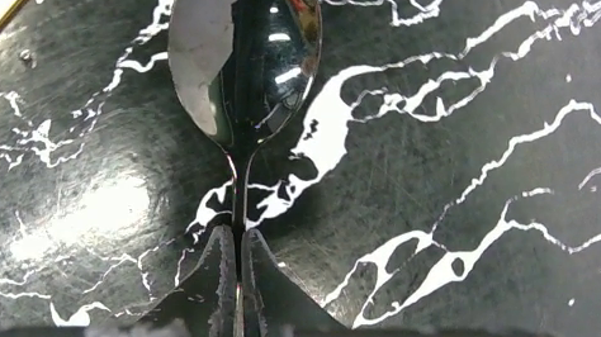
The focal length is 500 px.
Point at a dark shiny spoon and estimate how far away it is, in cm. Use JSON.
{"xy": [246, 15], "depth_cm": 11.7}
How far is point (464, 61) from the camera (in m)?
0.143
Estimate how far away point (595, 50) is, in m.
0.144
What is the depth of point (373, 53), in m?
0.141
